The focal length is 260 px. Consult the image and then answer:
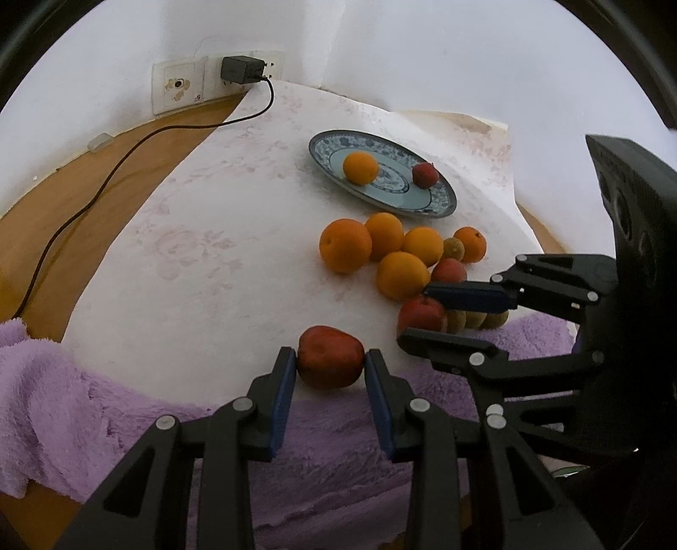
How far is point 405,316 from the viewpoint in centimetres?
14.5

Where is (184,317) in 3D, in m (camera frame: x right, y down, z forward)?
(-0.082, 0.016, 0.130)

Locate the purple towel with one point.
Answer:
(64,402)

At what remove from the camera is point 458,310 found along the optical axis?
15.8 centimetres

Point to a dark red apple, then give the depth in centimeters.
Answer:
(330, 356), 11.1 centimeters

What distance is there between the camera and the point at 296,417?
10.7 centimetres

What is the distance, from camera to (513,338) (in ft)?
0.590

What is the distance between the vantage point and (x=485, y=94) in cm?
32.1

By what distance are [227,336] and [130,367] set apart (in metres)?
0.061

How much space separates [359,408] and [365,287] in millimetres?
86

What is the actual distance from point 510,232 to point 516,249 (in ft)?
0.132

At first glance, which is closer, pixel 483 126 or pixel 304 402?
pixel 304 402

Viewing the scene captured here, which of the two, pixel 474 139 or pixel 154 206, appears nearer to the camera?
pixel 154 206

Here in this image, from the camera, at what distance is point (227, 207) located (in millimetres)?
188

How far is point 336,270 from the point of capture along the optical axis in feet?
0.549

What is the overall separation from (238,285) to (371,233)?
0.312ft

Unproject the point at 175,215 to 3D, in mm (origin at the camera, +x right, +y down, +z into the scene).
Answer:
(-119, -58, 170)

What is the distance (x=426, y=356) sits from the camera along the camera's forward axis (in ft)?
0.430

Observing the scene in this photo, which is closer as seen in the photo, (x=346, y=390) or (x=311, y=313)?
(x=346, y=390)
